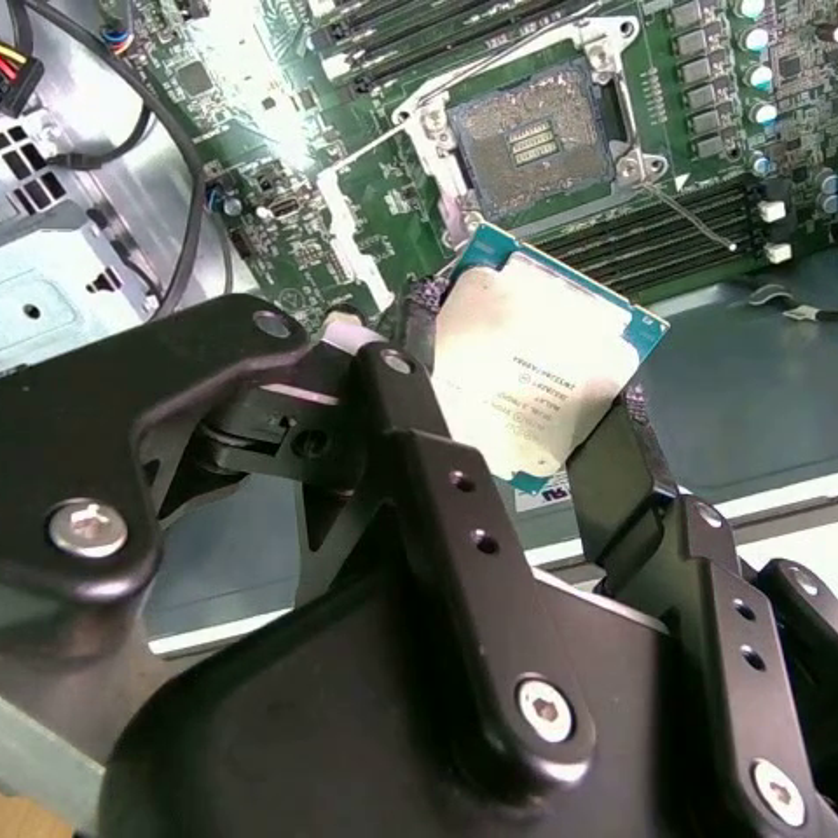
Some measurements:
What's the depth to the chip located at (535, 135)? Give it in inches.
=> I'd say 11.3 in.
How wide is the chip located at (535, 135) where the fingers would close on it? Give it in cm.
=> My estimate is 5.9 cm.
